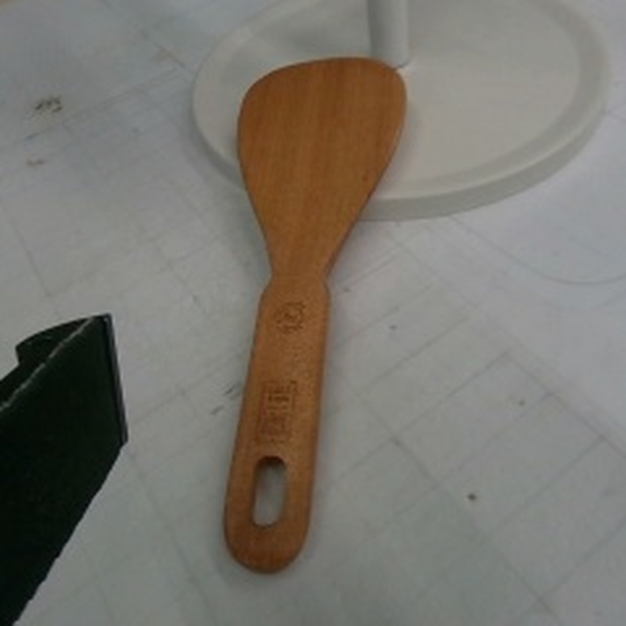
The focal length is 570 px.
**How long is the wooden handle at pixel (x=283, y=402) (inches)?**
Around 3.7 in long.

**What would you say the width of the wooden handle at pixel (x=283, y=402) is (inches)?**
Around 0.9 in across.

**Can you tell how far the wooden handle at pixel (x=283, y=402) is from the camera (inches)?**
Approximately 6.9 in.

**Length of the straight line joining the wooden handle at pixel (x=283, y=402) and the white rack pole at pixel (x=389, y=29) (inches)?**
It comes to 7.7 in.

